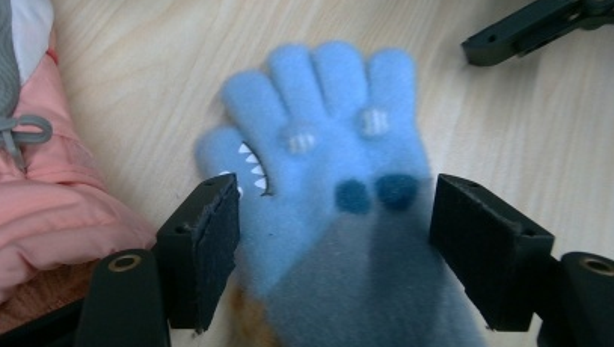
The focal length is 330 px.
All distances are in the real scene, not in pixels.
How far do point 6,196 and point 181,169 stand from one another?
0.057 metres

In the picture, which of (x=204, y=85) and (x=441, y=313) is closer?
(x=441, y=313)

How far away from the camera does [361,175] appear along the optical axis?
10.7cm

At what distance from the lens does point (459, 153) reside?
14.6 centimetres

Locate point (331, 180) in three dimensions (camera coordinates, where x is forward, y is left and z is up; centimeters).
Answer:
(10.4, -0.8, -0.2)

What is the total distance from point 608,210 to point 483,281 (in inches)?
4.78

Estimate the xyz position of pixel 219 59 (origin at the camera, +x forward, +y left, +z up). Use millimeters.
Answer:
(145, 39, 51)

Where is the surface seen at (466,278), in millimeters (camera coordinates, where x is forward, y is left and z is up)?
(81, -40, -26)

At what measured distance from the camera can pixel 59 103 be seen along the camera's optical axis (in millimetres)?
107

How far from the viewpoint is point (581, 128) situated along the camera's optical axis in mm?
160

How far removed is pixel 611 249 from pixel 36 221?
20.6 centimetres

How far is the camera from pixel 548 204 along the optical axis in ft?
0.474

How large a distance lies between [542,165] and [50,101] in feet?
0.649

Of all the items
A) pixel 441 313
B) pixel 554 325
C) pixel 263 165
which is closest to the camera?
pixel 554 325

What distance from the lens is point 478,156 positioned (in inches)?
5.78

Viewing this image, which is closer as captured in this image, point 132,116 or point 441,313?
point 441,313

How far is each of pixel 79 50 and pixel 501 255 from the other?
169 mm

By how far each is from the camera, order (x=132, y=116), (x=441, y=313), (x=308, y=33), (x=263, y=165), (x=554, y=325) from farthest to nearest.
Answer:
(x=308, y=33) > (x=132, y=116) > (x=263, y=165) > (x=441, y=313) > (x=554, y=325)

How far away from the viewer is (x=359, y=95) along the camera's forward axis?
5.28 inches

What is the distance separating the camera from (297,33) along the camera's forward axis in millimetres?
155

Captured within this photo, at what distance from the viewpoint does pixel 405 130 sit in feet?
0.383

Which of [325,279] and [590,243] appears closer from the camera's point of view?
[325,279]
